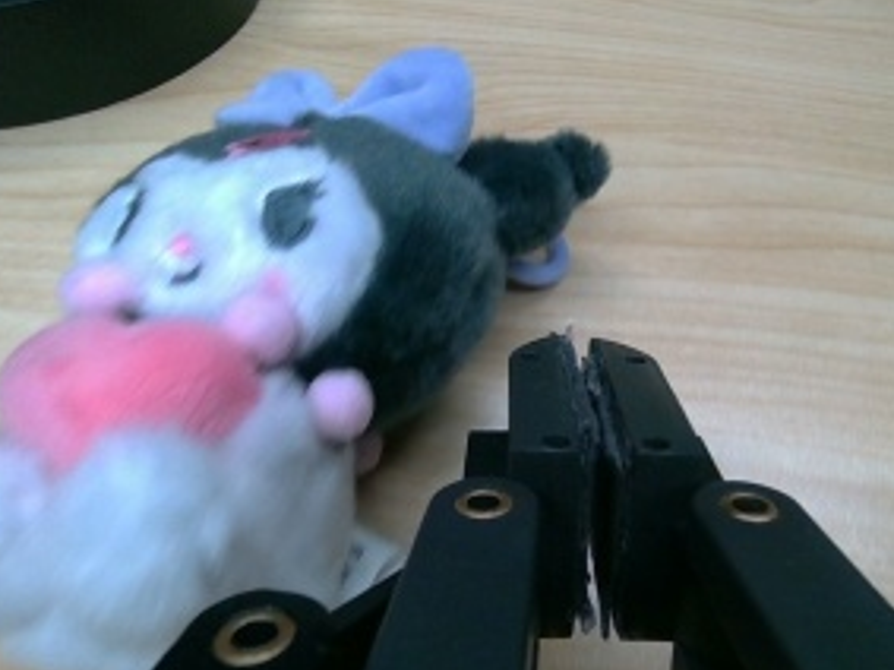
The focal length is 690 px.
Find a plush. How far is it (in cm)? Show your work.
Position in the image: (301, 254)
Endpoints: (21, 658), (471, 107)
Span in the image = √((471 − 21)² + (658 − 107)²) = 711 px
Real span ≈ 11.2 cm
Depth = focal length × real span / span in the image = 690 × 11.2 / 711 = 10.9 cm
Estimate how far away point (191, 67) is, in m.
0.194
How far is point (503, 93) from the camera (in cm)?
20.0
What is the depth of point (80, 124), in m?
0.178
